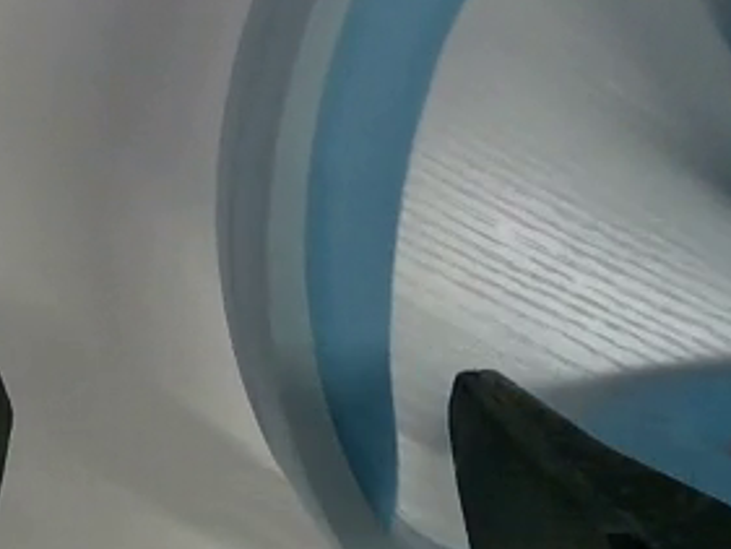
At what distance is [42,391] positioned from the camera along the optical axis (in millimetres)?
222

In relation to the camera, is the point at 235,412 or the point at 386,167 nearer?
the point at 386,167

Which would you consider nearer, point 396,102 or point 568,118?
point 396,102

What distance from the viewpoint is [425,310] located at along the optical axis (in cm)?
23.9

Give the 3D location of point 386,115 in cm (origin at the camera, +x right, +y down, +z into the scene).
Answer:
(0.3, -2.2, 14.2)

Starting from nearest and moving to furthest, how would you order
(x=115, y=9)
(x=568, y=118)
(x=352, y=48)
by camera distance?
(x=352, y=48)
(x=115, y=9)
(x=568, y=118)

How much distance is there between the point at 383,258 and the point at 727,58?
14.5 cm

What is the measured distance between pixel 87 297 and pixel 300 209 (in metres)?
0.102

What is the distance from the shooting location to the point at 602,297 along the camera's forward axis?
0.813ft

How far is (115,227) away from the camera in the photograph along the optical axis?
22.5 cm

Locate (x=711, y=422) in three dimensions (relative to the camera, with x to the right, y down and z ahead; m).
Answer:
(0.078, 0.034, 0.241)

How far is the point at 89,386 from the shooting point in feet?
0.736

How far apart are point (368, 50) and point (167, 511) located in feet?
0.429

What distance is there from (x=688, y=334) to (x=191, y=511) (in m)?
0.125

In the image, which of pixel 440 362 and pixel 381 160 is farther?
pixel 440 362

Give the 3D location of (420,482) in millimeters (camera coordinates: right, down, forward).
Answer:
(12, 49, 240)

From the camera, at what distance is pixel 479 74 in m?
0.241

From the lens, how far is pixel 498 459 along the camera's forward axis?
122 millimetres

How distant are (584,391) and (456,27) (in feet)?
0.298

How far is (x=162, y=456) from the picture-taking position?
0.228 m

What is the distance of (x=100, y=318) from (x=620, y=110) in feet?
0.430

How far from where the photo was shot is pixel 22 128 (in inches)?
8.68

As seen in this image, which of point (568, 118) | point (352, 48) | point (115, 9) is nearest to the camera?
point (352, 48)
